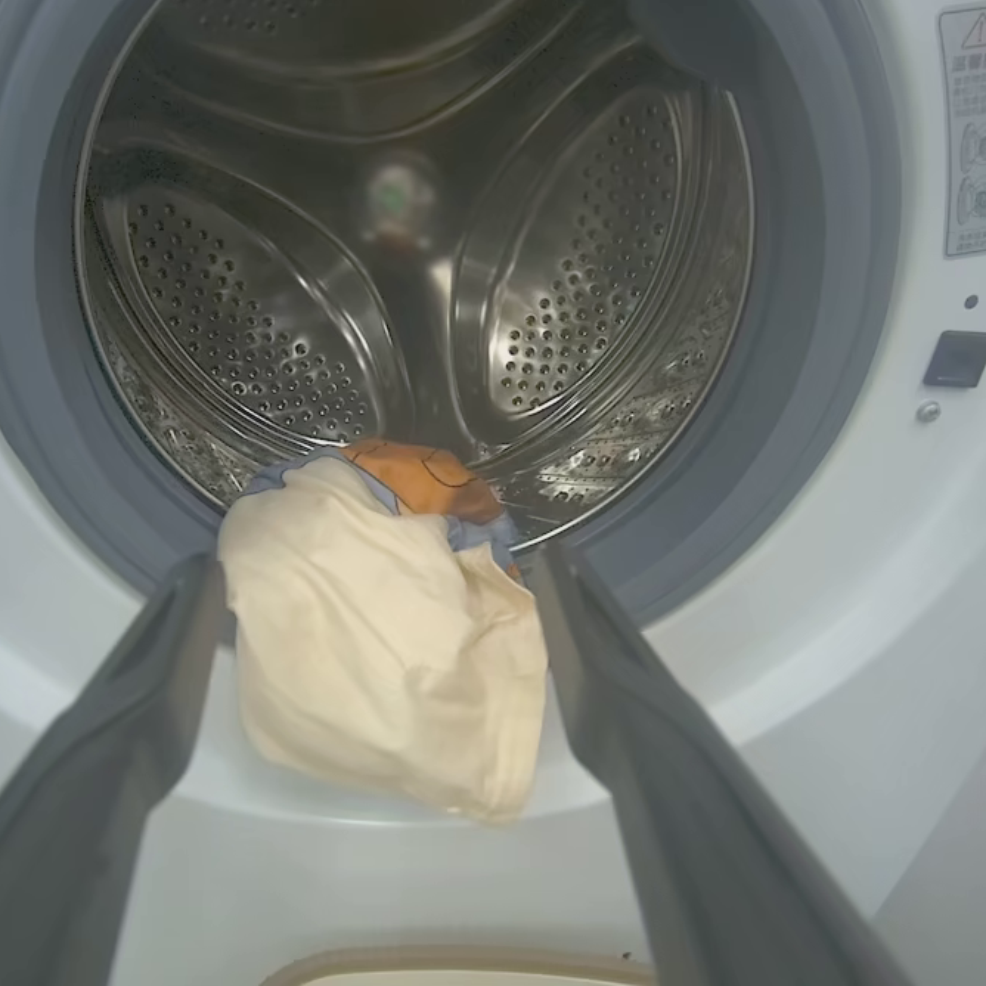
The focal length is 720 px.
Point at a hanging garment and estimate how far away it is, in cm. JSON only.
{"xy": [385, 662], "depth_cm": 31.0}
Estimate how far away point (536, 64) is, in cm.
53.6
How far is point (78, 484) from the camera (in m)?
0.283
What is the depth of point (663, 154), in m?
0.585
